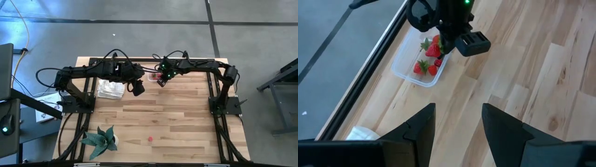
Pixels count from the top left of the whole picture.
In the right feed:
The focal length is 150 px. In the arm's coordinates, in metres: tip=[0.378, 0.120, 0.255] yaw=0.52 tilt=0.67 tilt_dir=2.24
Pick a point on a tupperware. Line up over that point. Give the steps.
Tupperware: at (420, 69)
Where the gripper would land: (466, 126)
Error right in the picture ≈ -0.118 m
Error up in the picture ≈ 0.150 m
Picture right, in the arm's axes = (cos(yaw), sin(yaw)) = (cos(0.52), sin(0.52)) = (0.868, 0.497)
Picture up, in the arm's axes = (-sin(yaw), cos(yaw)) = (-0.497, 0.868)
Move = error right · picture right + error up · picture up = -0.118 · (0.868, 0.497) + 0.150 · (-0.497, 0.868) = (-0.177, 0.072) m
Target = tip + move = (0.378, 0.120) + (-0.177, 0.072) = (0.201, 0.192) m
Distance to move = √((-0.177)² + 0.072²) = 0.191 m
Lined up already (within 0.02 m)? 0.191 ≥ 0.02, so no
